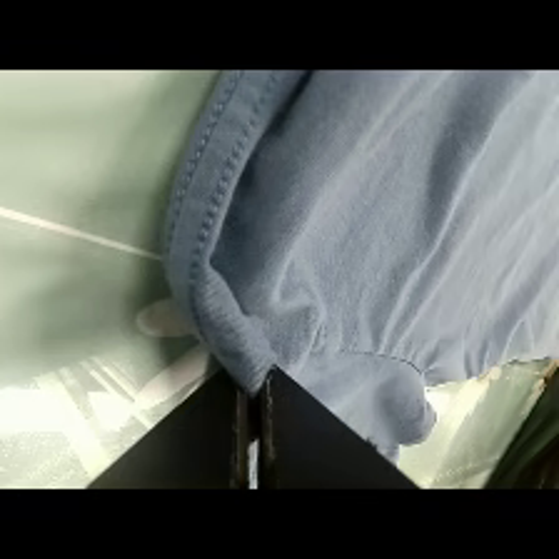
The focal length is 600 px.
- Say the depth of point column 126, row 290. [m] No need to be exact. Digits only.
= 0.16
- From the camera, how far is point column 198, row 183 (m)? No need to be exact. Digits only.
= 0.15
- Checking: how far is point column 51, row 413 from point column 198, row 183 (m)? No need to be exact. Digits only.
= 0.07
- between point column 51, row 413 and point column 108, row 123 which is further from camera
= point column 51, row 413
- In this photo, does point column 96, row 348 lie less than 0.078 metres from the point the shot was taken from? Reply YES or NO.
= NO.
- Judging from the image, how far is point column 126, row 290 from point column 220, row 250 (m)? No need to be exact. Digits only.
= 0.03
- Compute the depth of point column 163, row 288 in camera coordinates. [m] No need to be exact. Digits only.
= 0.17
